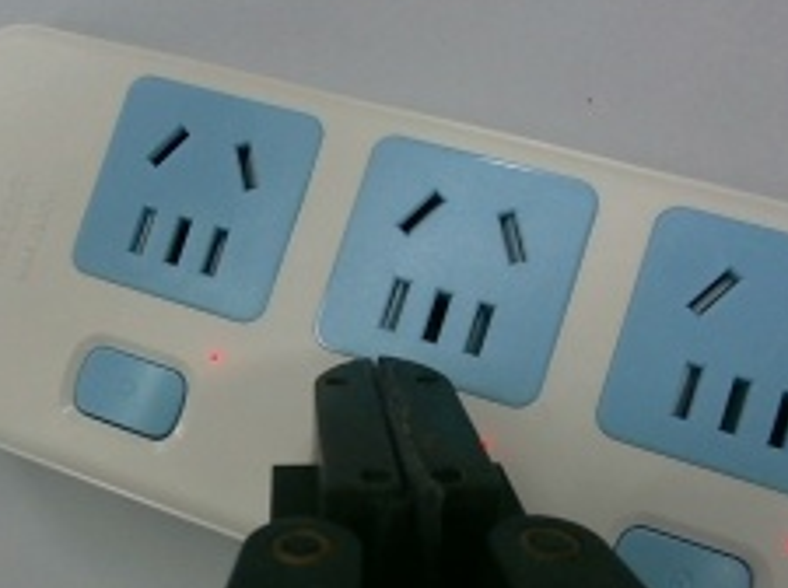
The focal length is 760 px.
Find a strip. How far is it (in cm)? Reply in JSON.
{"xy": [8, 215], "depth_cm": 12.7}
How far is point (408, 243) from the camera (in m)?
0.113
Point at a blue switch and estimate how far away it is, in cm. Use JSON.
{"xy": [131, 386], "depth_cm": 11.9}
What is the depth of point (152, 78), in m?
0.124
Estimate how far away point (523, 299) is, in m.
0.109
